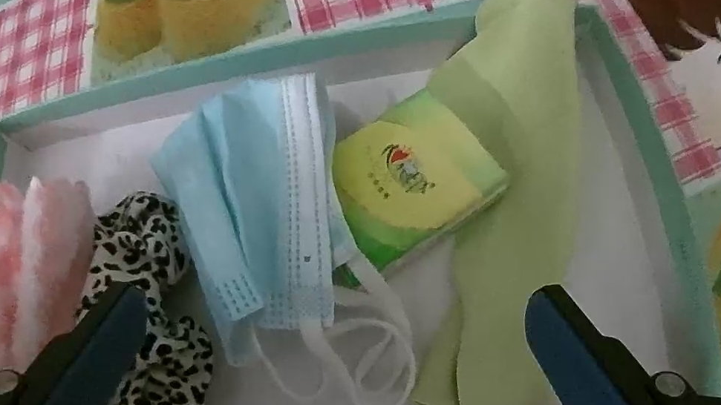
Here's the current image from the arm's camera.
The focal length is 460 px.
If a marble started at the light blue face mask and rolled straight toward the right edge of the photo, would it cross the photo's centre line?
yes
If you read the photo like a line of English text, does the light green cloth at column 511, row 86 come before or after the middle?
after
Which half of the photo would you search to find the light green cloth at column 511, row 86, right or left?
right
